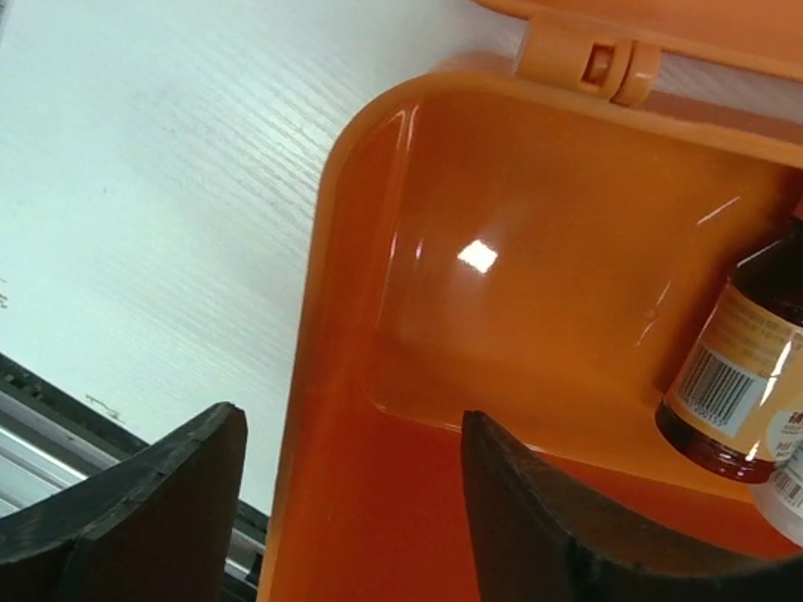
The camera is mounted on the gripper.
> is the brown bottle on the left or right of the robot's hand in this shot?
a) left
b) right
b
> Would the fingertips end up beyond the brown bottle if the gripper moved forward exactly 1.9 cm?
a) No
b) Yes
a
